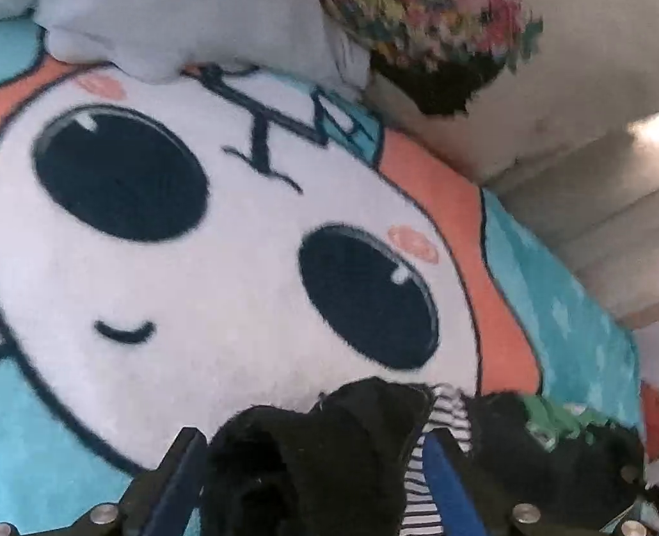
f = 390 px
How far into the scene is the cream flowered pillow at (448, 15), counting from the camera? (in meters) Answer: 0.223 meters.
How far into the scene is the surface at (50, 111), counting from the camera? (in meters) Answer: 0.174 meters.
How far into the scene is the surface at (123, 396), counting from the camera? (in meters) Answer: 0.138 meters.
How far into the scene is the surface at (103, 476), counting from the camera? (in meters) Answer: 0.118 meters.
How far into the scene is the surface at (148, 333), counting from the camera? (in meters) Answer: 0.156 meters.
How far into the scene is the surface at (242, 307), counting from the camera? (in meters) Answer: 0.190 meters.
